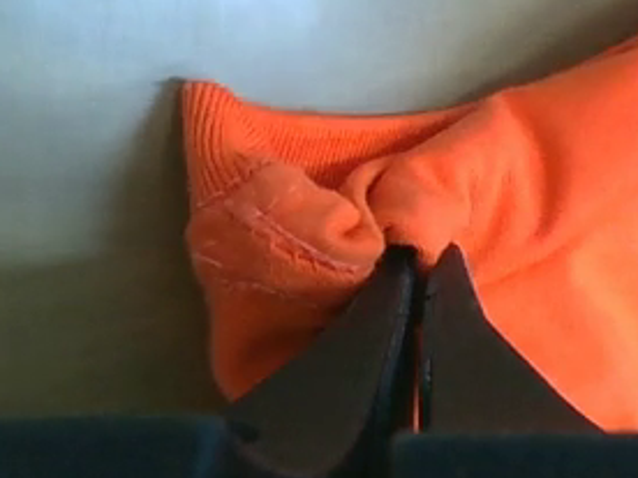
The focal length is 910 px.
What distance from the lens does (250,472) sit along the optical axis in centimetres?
4.3

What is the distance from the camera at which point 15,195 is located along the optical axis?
0.119 meters

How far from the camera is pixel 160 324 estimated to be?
13.6cm

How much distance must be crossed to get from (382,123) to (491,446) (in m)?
0.118

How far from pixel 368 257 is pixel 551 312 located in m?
0.051

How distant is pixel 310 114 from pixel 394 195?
0.018 metres

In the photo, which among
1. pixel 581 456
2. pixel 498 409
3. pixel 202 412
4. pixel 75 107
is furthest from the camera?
pixel 202 412

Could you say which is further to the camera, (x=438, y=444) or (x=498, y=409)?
(x=498, y=409)

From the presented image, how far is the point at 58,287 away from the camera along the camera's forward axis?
12.5cm

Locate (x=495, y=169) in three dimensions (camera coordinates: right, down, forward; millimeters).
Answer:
(30, -12, 149)

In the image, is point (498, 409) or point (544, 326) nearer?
point (498, 409)

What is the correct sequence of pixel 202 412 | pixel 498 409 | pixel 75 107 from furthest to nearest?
pixel 202 412, pixel 75 107, pixel 498 409

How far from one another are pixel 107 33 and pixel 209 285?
37 mm

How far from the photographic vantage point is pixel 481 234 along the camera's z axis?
5.90 inches

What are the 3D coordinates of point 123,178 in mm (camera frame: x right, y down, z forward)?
(-26, -8, 127)

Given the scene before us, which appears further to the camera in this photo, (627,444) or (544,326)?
(544,326)

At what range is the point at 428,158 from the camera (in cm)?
14.4

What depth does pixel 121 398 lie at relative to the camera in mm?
135

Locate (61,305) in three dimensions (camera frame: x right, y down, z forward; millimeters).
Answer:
(-33, 8, 126)

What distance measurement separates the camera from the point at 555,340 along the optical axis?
0.541ft

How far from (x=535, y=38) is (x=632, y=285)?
0.053m

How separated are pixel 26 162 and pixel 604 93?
96 millimetres

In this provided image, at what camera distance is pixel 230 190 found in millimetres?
129
